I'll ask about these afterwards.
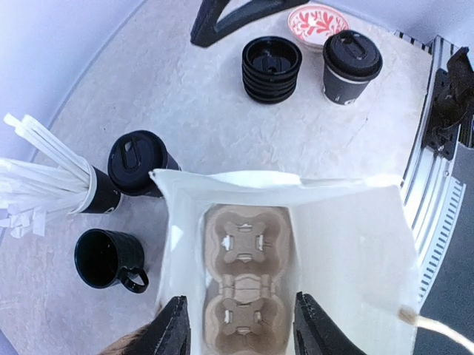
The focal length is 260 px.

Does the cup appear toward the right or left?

left

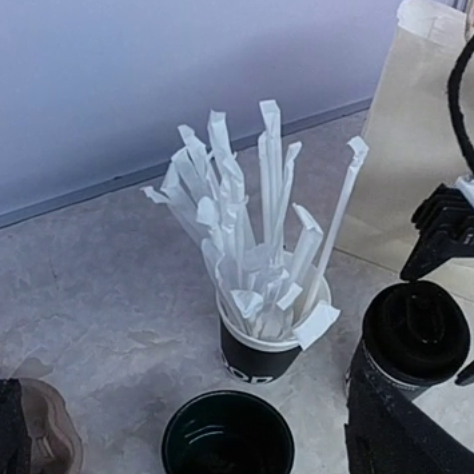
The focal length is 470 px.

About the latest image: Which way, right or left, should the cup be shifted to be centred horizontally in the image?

left

